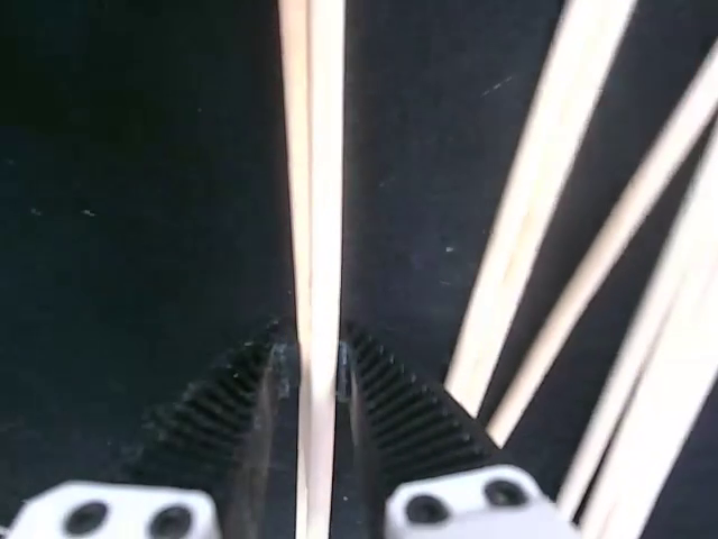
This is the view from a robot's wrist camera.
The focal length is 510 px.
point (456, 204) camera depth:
125 mm
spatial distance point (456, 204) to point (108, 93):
84 mm
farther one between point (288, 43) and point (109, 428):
point (109, 428)
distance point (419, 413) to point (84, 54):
102 mm
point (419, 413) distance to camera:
96 mm
